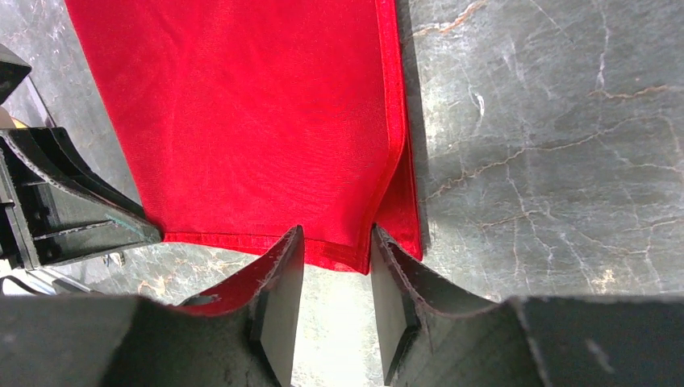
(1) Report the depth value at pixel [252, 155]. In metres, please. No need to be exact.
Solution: 0.21 meters
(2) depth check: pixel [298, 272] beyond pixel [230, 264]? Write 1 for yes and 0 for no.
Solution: 0
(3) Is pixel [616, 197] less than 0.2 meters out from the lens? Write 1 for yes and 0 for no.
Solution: 1
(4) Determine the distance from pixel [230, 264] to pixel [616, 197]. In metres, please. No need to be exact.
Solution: 0.24 meters
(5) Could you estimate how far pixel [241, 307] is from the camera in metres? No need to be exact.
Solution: 0.06 meters
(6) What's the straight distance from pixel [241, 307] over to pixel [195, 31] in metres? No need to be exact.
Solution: 0.19 meters
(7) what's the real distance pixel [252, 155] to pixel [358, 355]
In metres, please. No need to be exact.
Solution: 0.14 meters
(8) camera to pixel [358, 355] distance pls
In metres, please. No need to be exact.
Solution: 0.22 meters
